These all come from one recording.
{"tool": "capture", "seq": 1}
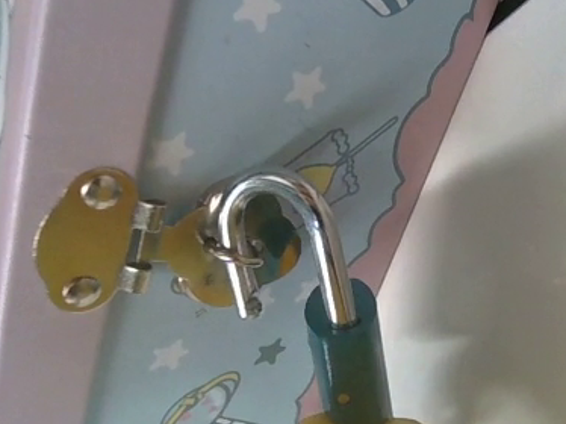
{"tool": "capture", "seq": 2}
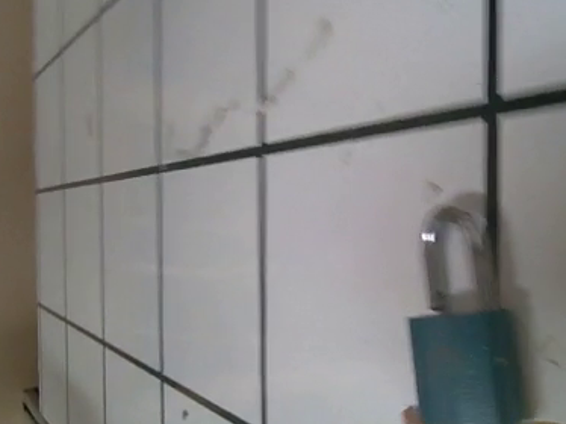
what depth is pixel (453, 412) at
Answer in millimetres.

approx. 120 millimeters

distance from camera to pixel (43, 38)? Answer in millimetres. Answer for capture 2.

approx. 530 millimeters

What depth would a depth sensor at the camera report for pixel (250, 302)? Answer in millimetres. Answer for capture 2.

approx. 217 millimeters

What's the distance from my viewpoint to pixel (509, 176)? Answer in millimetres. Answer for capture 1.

approx. 103 millimeters

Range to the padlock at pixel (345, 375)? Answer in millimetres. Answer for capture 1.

approx. 90 millimeters

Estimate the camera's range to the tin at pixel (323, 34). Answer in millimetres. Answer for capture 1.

approx. 95 millimeters

